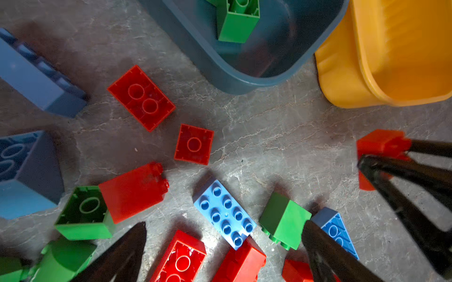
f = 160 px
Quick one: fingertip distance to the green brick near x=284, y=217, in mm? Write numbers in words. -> Ninety-five millimetres.
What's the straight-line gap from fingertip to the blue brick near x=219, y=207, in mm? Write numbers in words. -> Sixty-three millimetres.
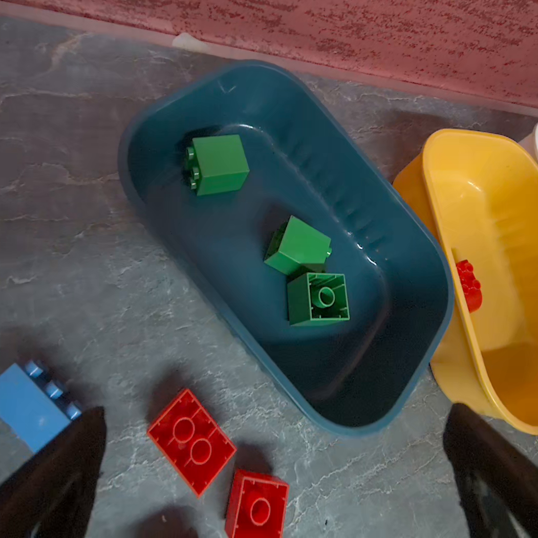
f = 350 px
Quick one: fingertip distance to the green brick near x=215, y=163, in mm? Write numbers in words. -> Two hundred one millimetres.
